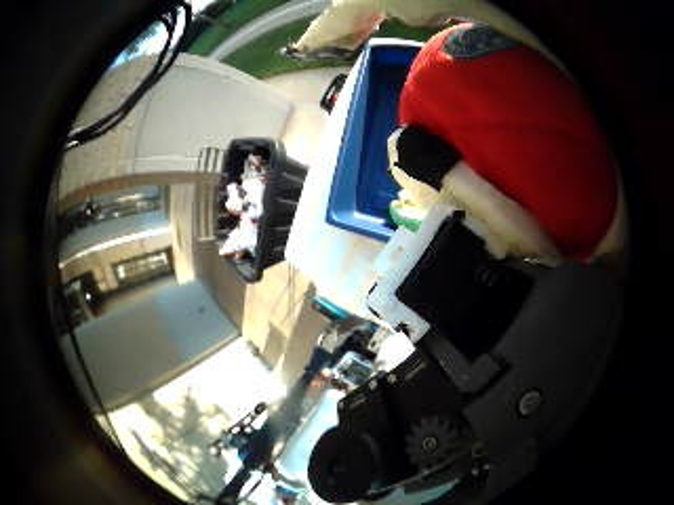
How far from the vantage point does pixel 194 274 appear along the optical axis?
3332 mm

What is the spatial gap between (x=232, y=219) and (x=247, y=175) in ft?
0.90

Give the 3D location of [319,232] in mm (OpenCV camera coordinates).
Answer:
(-41, -40, 395)

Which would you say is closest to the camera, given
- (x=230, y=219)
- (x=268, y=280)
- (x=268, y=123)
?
(x=230, y=219)

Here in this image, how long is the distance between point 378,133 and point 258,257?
1.708ft

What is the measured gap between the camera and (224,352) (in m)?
2.28

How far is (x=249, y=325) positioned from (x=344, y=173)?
2.96 meters

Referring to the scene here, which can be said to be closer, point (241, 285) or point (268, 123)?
point (268, 123)

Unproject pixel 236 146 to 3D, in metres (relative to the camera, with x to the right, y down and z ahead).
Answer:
(-0.396, -0.412, 0.505)

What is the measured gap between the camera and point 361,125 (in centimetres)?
24.5

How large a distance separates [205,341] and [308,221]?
3.54 meters

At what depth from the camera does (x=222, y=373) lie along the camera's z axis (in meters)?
1.93

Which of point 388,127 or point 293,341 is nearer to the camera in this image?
point 388,127

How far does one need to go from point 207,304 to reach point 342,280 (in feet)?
13.11

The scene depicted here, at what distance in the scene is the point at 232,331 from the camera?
266.2cm

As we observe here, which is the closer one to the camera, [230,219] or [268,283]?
[230,219]

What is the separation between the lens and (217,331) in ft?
8.24

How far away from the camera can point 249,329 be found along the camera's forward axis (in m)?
2.42

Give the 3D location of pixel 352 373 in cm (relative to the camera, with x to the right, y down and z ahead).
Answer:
(6.9, 50.4, 53.9)

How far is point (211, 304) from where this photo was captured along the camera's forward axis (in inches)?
115.28

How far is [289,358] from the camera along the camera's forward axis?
2059 millimetres

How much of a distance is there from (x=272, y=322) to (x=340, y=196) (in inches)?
88.11

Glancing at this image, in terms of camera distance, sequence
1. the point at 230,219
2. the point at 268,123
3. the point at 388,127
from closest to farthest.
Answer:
the point at 388,127
the point at 230,219
the point at 268,123
